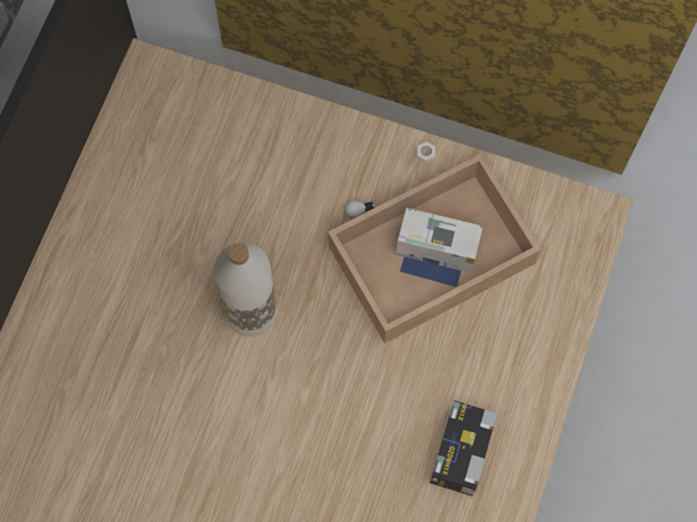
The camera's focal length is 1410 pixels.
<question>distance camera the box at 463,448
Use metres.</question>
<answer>2.27</answer>
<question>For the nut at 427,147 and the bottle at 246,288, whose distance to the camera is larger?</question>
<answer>nut</answer>
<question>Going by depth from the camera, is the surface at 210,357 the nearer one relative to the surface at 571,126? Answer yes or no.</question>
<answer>yes</answer>
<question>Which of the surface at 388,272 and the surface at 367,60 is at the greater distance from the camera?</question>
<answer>surface at 367,60</answer>
